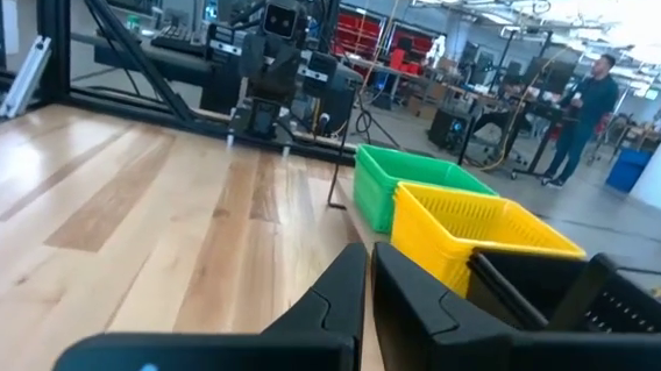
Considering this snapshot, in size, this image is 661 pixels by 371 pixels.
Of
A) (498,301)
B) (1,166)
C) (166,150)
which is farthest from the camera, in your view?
(166,150)

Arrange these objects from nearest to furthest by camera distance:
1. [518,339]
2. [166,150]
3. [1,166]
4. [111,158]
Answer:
[518,339]
[1,166]
[111,158]
[166,150]

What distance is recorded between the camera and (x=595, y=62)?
4.020m

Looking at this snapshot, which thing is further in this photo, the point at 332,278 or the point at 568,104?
the point at 568,104

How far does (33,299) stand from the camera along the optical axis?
0.281m

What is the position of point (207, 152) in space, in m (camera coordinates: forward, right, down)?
(0.644, -0.210, -0.055)

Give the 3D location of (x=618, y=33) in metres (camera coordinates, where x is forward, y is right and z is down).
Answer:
(4.101, 3.187, -1.687)

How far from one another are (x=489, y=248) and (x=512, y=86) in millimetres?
4630

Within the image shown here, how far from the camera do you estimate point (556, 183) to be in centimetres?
433.6

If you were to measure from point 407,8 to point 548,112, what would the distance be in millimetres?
1993

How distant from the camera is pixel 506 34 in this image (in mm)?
4236

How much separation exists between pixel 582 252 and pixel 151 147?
59.7cm

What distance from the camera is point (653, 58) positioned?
4057 mm

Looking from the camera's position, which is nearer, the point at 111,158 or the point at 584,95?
the point at 111,158

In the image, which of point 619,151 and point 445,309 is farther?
point 619,151

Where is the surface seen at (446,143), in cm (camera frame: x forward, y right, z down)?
(450.2, 139.3, -50.1)

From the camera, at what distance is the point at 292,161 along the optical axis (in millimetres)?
711

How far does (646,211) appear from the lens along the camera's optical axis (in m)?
4.506

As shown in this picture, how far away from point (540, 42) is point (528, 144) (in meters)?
1.148

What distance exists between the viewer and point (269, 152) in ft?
2.362

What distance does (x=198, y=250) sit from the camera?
0.387 meters

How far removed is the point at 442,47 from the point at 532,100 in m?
1.201

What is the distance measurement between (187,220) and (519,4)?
4.974 metres
